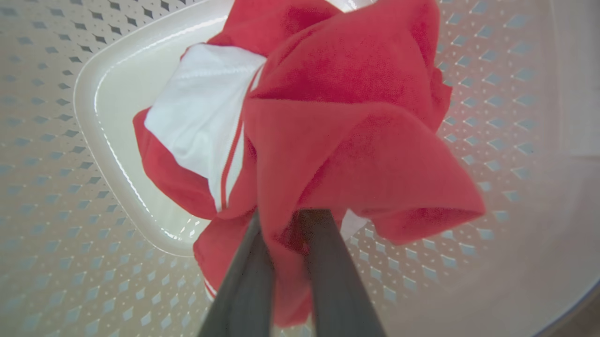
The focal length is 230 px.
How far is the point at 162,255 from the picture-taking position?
184 millimetres

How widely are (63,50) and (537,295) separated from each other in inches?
11.49

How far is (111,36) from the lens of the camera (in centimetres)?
16.0

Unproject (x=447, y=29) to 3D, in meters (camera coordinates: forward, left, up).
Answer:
(0.153, -0.100, 0.090)

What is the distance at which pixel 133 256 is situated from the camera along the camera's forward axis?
16.6 cm

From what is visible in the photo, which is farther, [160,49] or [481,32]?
[160,49]

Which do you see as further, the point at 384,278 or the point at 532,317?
the point at 384,278

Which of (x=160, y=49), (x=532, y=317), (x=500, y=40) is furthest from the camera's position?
(x=160, y=49)

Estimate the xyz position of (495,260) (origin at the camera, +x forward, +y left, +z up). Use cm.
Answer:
(12.2, -10.7, -5.4)

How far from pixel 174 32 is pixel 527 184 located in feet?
0.858

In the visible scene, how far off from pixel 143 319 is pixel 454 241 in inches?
7.87

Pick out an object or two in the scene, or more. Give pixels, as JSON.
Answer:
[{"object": "red garment", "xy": [346, 141]}]

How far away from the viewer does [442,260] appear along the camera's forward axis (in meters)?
0.138

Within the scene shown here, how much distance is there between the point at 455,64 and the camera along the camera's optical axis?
159 mm

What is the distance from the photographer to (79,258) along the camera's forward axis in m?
0.134

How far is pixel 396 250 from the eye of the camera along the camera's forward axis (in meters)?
0.156

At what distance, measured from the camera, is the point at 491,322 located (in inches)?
3.94

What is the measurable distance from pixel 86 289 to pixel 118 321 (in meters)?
0.026
